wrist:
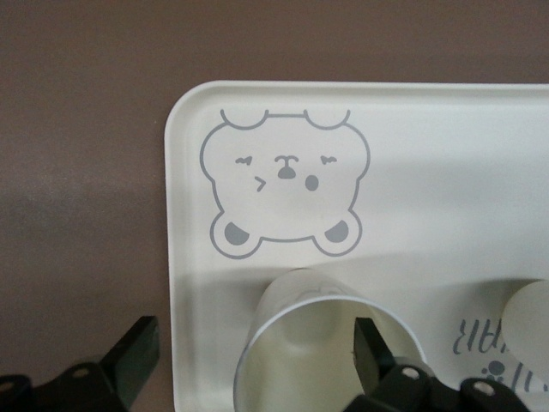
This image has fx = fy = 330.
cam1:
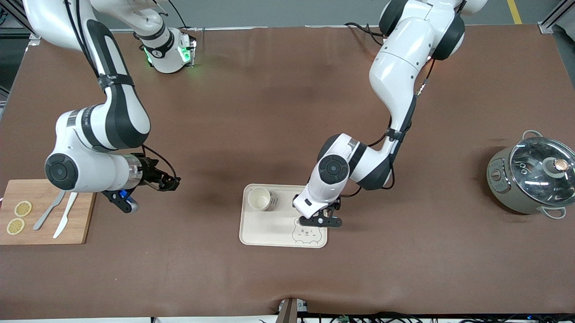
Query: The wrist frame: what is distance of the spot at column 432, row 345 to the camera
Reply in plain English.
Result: Estimated at 21.7 centimeters.
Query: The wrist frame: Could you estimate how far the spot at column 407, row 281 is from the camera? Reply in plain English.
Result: I'd say 21.3 centimeters.
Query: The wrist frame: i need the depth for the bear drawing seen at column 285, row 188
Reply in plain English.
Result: I'd estimate 20.5 centimeters.
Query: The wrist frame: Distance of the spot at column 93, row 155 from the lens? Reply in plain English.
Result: 19.9 centimeters from the camera.
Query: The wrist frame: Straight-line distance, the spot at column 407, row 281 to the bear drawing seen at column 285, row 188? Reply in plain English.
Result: ~9.9 centimeters
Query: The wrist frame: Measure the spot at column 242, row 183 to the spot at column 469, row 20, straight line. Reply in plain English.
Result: About 17.6 centimeters apart.
